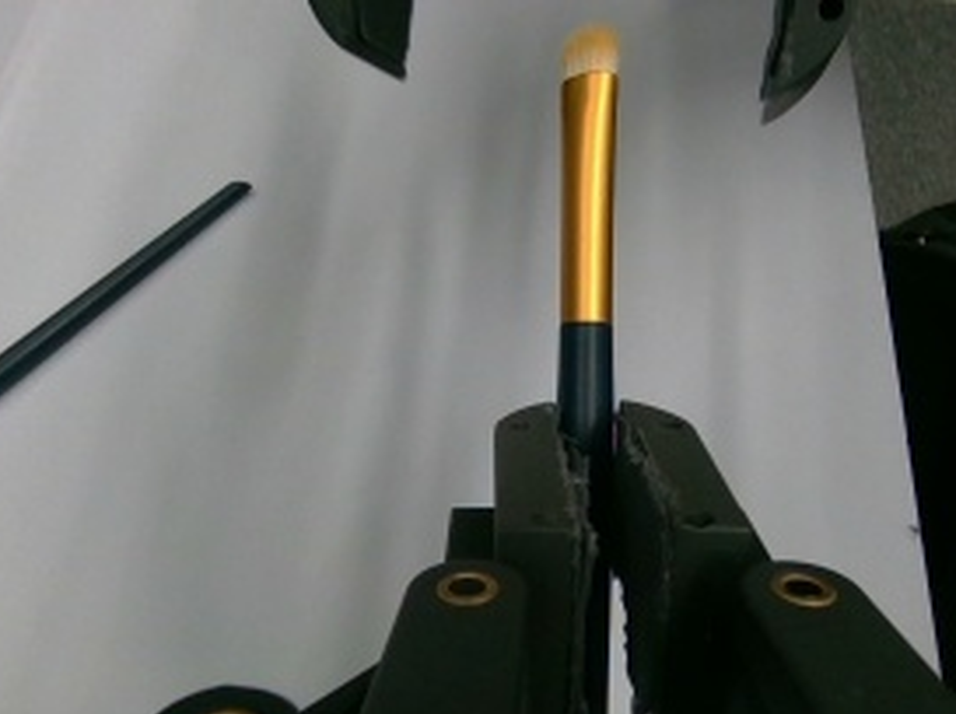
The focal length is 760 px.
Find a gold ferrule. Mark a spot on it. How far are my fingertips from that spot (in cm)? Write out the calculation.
Where the fingertips would meet: pixel (591, 463), depth ≈ 11.2 cm
Gold ferrule: pixel (590, 89), depth ≈ 8.7 cm
Forward = object depth − fingertip depth = 8.7 − 11.2 = -2.5 cm
Right of the fingertips ≈ -0.2 cm
Down from the fingertips ≈ -4.5 cm
Total distance = √(forward² + right² + down²) = √((-2.5)² + (-0.2)² + (-4.5)²) = 5.2 cm
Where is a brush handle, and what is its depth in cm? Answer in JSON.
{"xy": [5, 372], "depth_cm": 20.9}
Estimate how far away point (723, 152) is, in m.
0.250
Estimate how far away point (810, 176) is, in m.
0.248
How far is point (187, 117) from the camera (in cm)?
25.2
